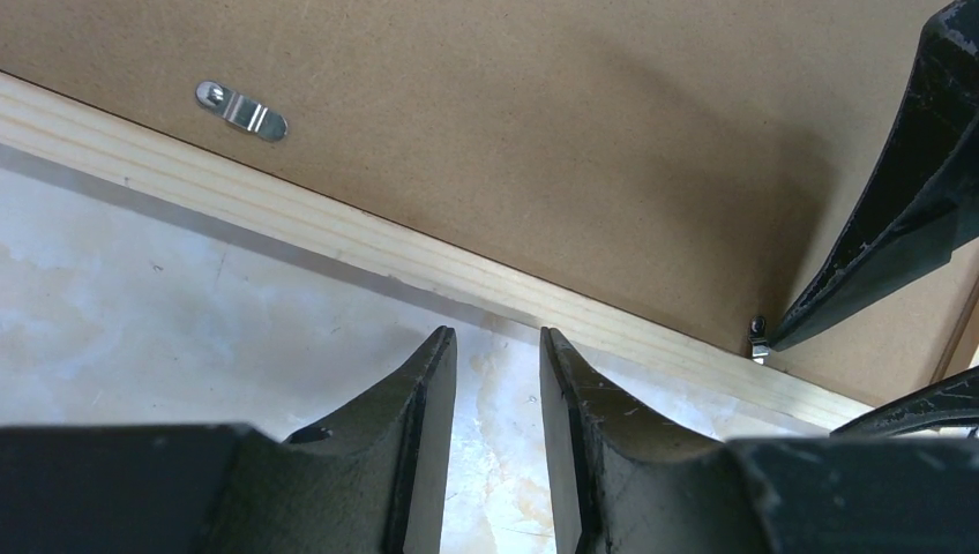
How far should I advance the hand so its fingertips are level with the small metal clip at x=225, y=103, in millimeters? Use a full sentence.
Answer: Measured along the approach axis, the fingertips are short of the small metal clip at x=225, y=103 by 37 mm.
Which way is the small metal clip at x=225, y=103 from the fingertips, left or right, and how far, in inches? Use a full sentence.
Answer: With respect to the gripper tips, the lateral displacement of the small metal clip at x=225, y=103 is 2.8 in left.
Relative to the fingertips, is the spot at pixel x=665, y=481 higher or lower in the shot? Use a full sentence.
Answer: In the shot, the spot at pixel x=665, y=481 appears lower than the fingertips.
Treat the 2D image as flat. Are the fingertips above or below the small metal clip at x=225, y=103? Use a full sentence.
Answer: The fingertips appear below the small metal clip at x=225, y=103 in the 2D image.
